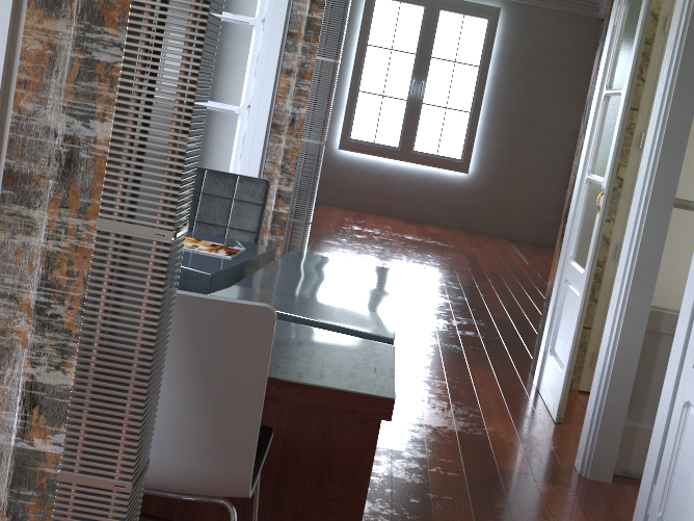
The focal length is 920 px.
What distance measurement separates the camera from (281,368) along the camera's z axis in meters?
2.28

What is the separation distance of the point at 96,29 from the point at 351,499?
1.73 m

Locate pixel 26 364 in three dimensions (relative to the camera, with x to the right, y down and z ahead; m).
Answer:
(-0.49, 0.16, 1.46)

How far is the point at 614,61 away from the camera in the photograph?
4473mm

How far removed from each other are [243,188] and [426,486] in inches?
58.0

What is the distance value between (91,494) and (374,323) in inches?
59.2

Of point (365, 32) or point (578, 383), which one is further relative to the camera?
point (365, 32)

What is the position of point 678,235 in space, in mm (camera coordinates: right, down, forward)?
(1349, -100, 3652)

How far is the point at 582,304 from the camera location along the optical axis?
14.0 ft

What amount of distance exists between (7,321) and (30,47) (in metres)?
0.41

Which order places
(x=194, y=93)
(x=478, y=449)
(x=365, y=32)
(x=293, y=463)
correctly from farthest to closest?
(x=365, y=32) > (x=478, y=449) > (x=293, y=463) > (x=194, y=93)

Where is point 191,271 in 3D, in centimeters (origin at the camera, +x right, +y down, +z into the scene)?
(-53, 4, 320)

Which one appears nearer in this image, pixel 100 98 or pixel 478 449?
pixel 100 98

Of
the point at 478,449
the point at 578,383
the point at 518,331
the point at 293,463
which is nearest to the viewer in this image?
the point at 293,463

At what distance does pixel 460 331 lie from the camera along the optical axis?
19.3 feet

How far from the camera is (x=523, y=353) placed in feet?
18.4

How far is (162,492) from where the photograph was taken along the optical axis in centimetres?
204

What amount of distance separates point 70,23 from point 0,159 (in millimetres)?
236

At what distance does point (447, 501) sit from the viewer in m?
3.29

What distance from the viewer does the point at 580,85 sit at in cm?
1076

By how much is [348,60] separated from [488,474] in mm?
7939

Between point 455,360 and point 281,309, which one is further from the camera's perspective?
point 455,360

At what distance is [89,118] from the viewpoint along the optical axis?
1388 mm
